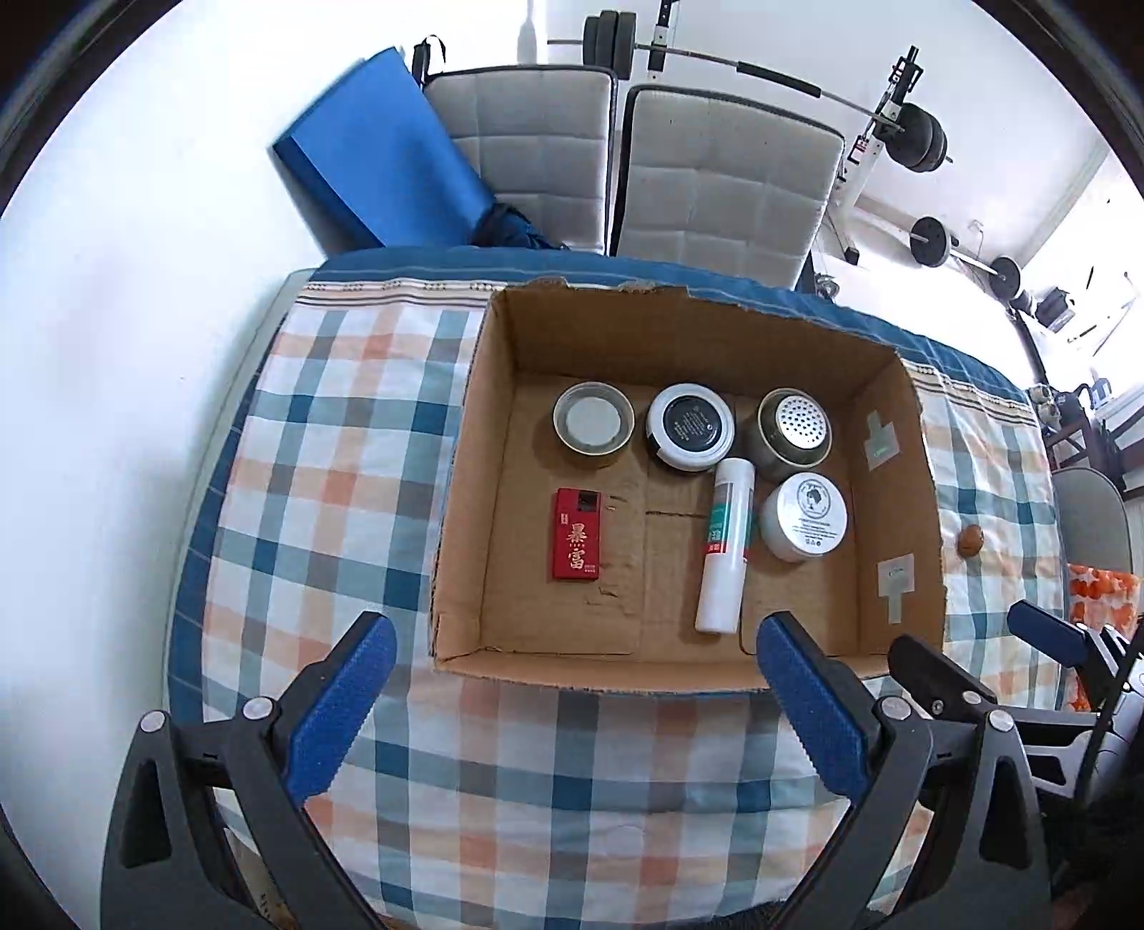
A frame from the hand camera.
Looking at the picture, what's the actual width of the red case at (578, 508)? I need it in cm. Approx. 3.5 cm
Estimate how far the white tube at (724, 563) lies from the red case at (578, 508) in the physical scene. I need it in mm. Approx. 117 mm
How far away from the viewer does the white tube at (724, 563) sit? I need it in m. Approx. 0.305 m
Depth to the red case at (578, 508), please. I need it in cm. Approx. 33.3 cm
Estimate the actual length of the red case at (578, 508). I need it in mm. Approx. 68 mm
